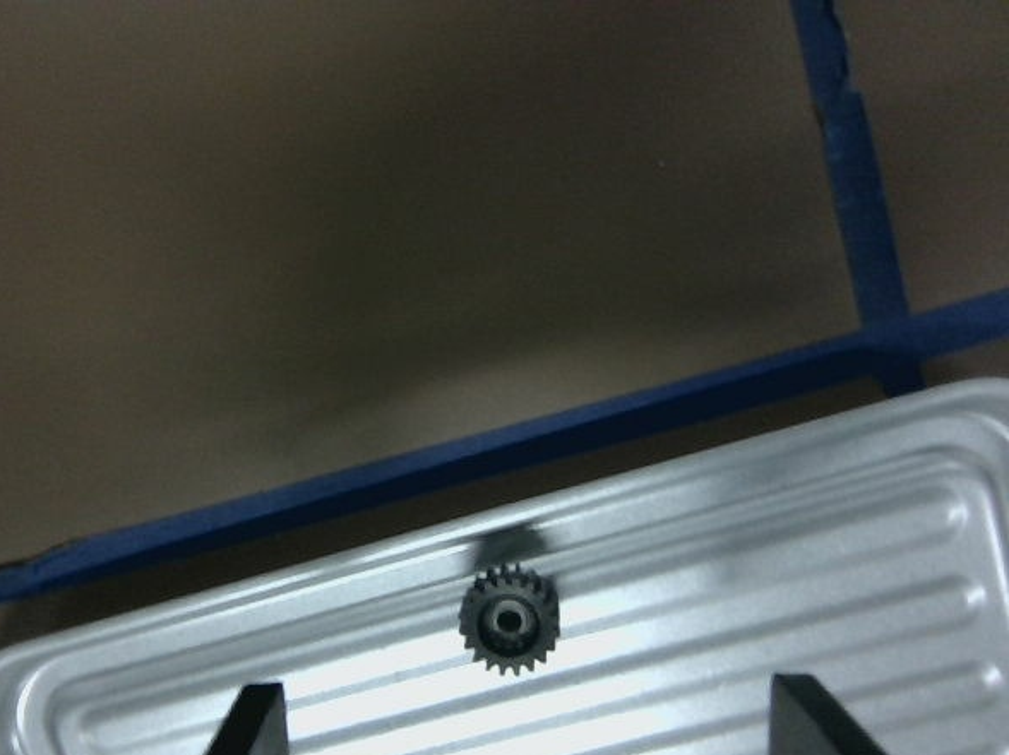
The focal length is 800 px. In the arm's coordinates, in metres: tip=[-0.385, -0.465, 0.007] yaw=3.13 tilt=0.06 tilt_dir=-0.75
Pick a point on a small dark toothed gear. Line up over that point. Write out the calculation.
Small dark toothed gear: at (509, 618)
Where the gripper would land: (522, 684)
Error right in the picture ≈ -0.003 m
Error up in the picture ≈ 0.013 m
Picture right, in the arm's axes = (cos(yaw), sin(yaw)) = (cos(3.13), sin(3.13)) = (-1.000, 0.012)
Picture up, in the arm's axes = (-sin(yaw), cos(yaw)) = (-0.012, -1.000)
Move = error right * picture right + error up * picture up = -0.003 * (-1.000, 0.012) + 0.013 * (-0.012, -1.000) = (0.003, -0.013) m
Goal = tip + move = (-0.385, -0.465) + (0.003, -0.013) = (-0.382, -0.478) m
Distance to move = sqrt(0.003^2 + (-0.013)^2) = 0.013 m
Lined up before the move (within 0.02 m)? 0.013 < 0.02, so yes
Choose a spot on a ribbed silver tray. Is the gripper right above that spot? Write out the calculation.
Ribbed silver tray: at (821, 550)
Where the gripper would land: (522, 684)
Error right in the picture ≈ 0.065 m
Error up in the picture ≈ 0.025 m
Picture right, in the arm's axes = (cos(yaw), sin(yaw)) = (cos(3.13), sin(3.13)) = (-1.000, 0.012)
Picture up, in the arm's axes = (-sin(yaw), cos(yaw)) = (-0.012, -1.000)
Move = error right * picture right + error up * picture up = 0.065 * (-1.000, 0.012) + 0.025 * (-0.012, -1.000) = (-0.065, -0.024) m
Goal = tip + move = (-0.385, -0.465) + (-0.065, -0.024) = (-0.450, -0.489) m
Distance to move = sqrt((-0.065)^2 + (-0.024)^2) = 0.069 m
Lined up (within 0.02 m)? 0.069 >= 0.02, so no
